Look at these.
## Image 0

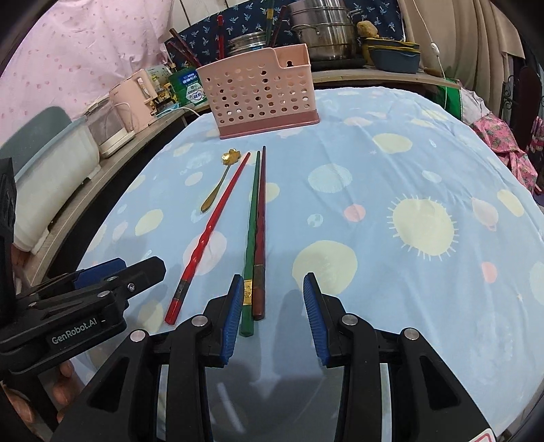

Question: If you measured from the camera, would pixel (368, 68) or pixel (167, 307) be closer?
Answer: Pixel (167, 307).

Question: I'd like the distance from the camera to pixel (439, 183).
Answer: About 16.4 centimetres.

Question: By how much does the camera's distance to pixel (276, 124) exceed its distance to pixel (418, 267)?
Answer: About 20.7 centimetres.

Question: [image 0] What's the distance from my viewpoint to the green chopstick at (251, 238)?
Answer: About 17.6 centimetres.

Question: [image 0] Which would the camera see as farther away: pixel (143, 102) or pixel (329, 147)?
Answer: Pixel (143, 102).

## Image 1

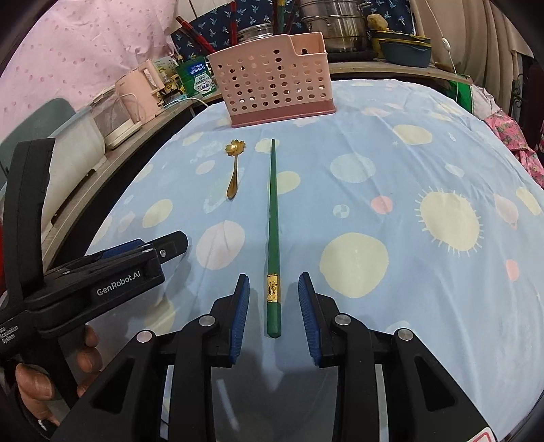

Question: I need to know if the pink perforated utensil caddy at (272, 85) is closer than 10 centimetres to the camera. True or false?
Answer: False.

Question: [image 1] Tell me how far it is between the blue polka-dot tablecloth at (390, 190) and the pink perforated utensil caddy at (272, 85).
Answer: About 24.9 centimetres.

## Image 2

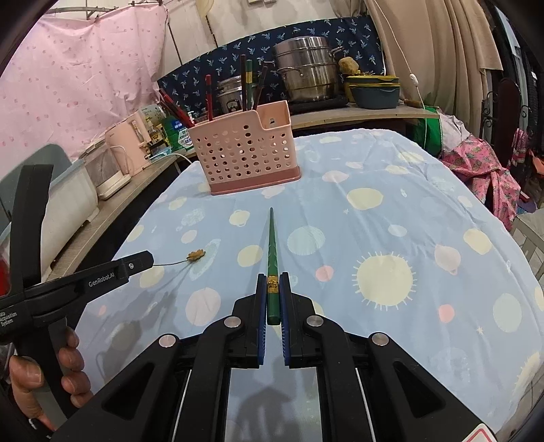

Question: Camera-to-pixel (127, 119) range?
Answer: About 62.0 centimetres.

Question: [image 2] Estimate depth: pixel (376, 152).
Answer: About 40.6 centimetres.

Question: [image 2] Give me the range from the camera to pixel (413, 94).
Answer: About 80.9 centimetres.

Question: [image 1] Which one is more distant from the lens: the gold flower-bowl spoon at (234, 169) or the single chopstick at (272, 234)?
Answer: The gold flower-bowl spoon.

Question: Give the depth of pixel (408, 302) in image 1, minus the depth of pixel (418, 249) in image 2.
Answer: -9.3 centimetres.

